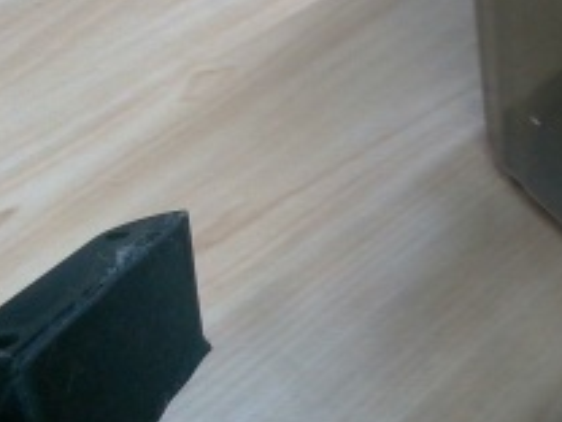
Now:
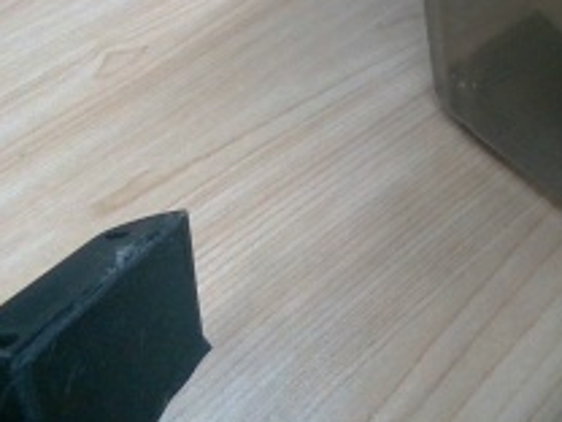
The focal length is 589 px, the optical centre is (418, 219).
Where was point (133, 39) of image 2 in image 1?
[220, 57]
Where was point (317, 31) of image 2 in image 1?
[409, 50]
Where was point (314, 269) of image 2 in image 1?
[420, 320]
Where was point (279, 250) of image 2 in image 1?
[382, 297]
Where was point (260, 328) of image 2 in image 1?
[366, 385]
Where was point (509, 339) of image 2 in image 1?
out of view
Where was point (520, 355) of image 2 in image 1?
out of view
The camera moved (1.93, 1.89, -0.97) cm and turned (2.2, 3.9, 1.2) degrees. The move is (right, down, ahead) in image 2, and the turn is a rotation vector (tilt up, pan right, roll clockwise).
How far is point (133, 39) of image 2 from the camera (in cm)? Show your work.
In image 1: (220, 57)
Lens distortion: small
Without the rotation = (220, 57) rotated by (-2.2, -3.9, -1.2) degrees = (173, 82)
Parallax in y = 82 - 39 = 43 px
Pixels from centre = 82 - 219 = -137 px
Depth = (focal length * move down - pixels from centre * move ahead) / parallax = (589 * 1.89 - (-137) * (-0.97)) / 43 = (1113.21 - 132.89) / 43 = 980.32 / 43 = 22.8 cm
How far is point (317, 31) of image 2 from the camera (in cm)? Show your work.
In image 1: (409, 50)
Lens distortion: small
Without the rotation = (409, 50) rotated by (-2.2, -3.9, -1.2) degrees = (366, 74)
Parallax in x = 366 - 317 = 49 px
Pixels from centre = 366 - 418 = -52 px
Depth = (focal length * move right - pixels from centre * move ahead) / parallax = (589 * 1.93 - (-52) * (-0.97)) / 49 = (1136.77 - 50.44) / 49 = 1086.33 / 49 = 22.2 cm
